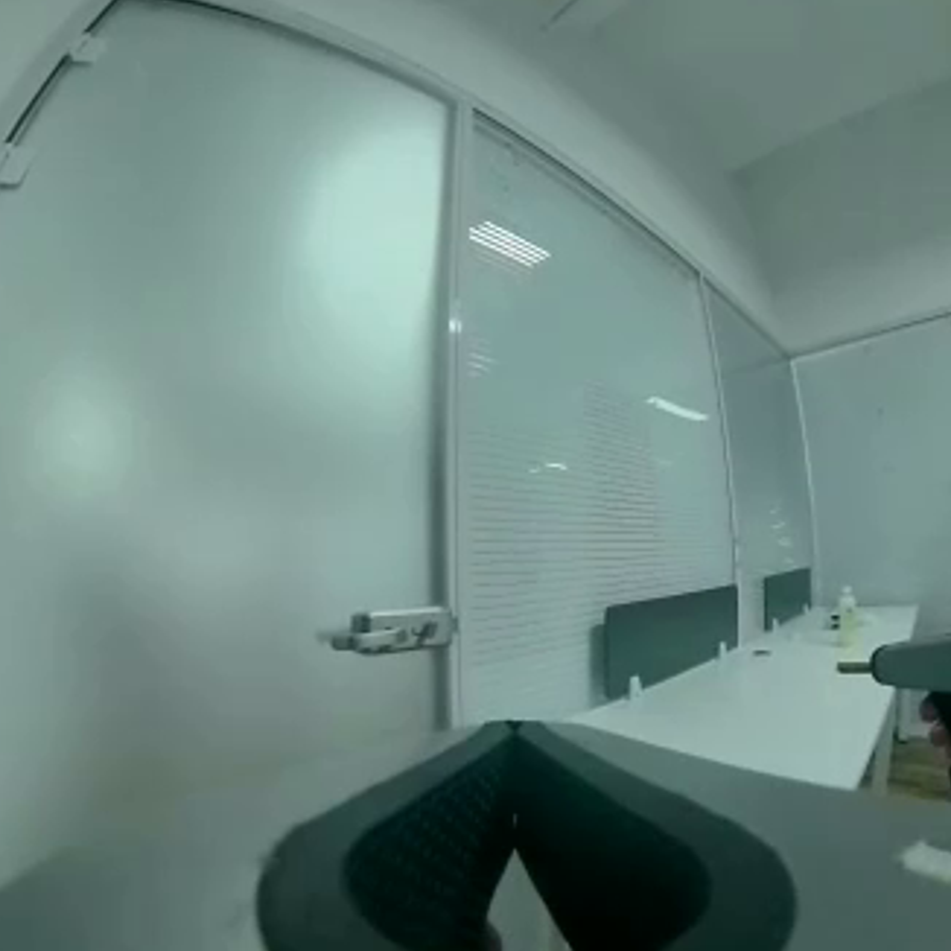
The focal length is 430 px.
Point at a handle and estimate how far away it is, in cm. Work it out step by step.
Location: (389, 628)
Edge pixels: (319, 637), (453, 627)
Span in the image = sqrt((453 - 319)^2 + (637 - 627)^2) = 134 px
Real span ≈ 22.9 cm
Depth = focal length * real span / span in the image = 430 * 22.9 / 134 = 73.5 cm
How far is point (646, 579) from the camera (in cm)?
120.2
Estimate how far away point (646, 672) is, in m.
1.086
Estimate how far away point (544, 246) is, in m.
1.075
